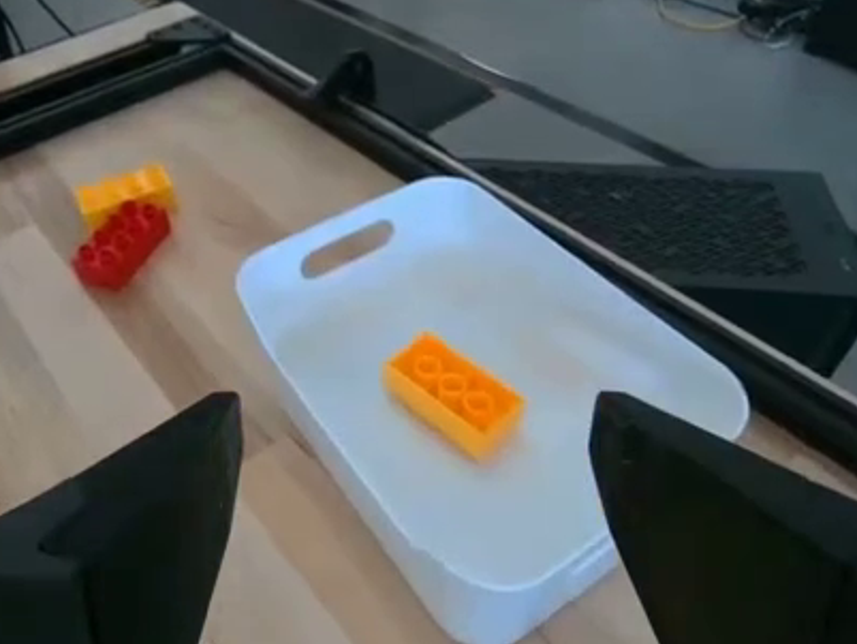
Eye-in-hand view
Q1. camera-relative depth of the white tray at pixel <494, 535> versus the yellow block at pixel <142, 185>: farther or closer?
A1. closer

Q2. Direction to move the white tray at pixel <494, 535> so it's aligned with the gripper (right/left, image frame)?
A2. left

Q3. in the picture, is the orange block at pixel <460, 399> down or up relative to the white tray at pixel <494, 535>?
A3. up

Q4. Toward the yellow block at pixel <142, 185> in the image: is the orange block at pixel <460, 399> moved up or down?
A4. up

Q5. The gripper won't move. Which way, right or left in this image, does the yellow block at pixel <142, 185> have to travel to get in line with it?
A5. right

